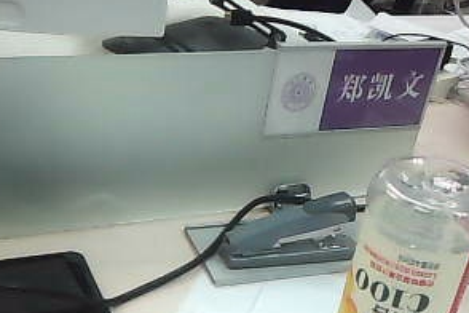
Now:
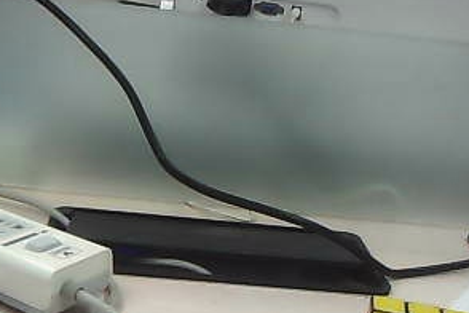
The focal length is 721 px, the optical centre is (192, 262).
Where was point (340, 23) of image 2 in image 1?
[27, 17]
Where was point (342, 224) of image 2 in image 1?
[65, 241]
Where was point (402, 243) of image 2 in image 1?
[124, 253]
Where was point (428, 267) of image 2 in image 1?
[147, 284]
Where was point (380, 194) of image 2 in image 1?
[97, 202]
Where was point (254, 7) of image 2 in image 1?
out of view
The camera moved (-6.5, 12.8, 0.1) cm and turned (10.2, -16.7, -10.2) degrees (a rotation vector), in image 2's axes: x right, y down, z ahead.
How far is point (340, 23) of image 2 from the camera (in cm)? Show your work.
In image 1: (27, 17)
Lens distortion: small
With the camera's turn undone = (27, 17) rotated by (-10.2, 16.7, 10.2) degrees = (274, 151)
Parallax in y = 151 - 23 = 128 px
Pixels from centre = 151 - 262 = -111 px
Depth = (focal length · move down - pixels from centre · move ahead) / parallax = (721 · 12.8 - (-111) · 0.1) / 128 = (9228.8 - (-11.1)) / 128 = 9239.9 / 128 = 72.2 cm
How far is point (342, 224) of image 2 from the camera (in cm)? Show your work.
In image 1: (65, 241)
Lens distortion: small
With the camera's turn undone = (65, 241) rotated by (-10.2, 16.7, 10.2) degrees = (270, 367)
Parallax in y = 367 - 224 = 143 px
Pixels from centre = 367 - 262 = 105 px
Depth = (focal length · move down - pixels from centre · move ahead) / parallax = (721 · 12.8 - 105 · 0.1) / 143 = (9228.8 - 10.5) / 143 = 9218.3 / 143 = 64.5 cm
